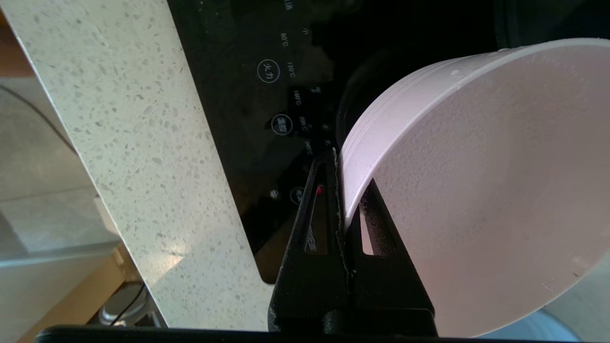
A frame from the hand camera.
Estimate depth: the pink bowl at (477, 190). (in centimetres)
Somewhere near 19 cm.

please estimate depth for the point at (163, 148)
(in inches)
Roughly 8 in from the viewpoint.

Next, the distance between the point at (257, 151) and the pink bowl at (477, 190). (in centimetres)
About 14 cm, straight-line.

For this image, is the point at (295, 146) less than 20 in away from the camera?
yep

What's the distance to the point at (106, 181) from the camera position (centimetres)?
Its depth is about 21 cm.

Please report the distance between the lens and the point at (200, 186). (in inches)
The point at (200, 186) sits about 8 in away.

